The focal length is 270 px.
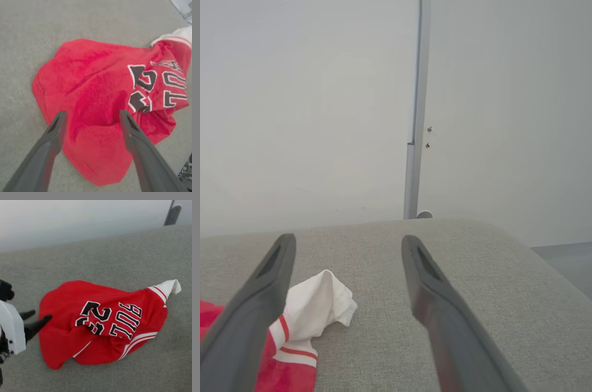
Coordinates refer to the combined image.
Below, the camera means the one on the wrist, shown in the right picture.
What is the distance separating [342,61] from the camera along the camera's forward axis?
1.755 feet

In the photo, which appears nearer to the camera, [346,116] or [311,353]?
[311,353]

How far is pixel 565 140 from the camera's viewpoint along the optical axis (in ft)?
2.554

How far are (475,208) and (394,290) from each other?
52.8 cm

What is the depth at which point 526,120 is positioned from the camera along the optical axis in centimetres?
73.1

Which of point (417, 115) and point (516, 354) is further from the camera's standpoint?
point (417, 115)

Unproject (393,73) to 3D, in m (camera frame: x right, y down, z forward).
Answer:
(-0.008, -0.250, 0.575)

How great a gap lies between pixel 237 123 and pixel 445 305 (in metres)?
0.566

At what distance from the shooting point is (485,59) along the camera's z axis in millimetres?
654

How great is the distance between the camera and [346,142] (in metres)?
0.580

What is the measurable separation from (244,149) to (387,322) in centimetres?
45.8

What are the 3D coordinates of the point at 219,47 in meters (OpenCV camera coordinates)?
(-0.320, -0.275, 0.456)

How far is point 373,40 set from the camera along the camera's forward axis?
1.782 ft

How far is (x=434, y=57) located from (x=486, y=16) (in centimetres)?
13.4

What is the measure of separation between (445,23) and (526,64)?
0.216 meters

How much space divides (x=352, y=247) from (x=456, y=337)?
12.91 inches

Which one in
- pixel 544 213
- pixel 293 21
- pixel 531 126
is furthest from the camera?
pixel 544 213

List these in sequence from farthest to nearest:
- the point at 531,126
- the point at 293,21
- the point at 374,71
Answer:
the point at 531,126, the point at 374,71, the point at 293,21

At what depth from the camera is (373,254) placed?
0.371 metres

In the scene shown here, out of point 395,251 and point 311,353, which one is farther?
point 395,251

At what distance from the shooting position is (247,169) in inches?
20.97

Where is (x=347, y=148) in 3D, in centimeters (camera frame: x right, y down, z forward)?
(-10.5, -10.4, 58.4)

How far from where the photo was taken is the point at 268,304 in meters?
0.072
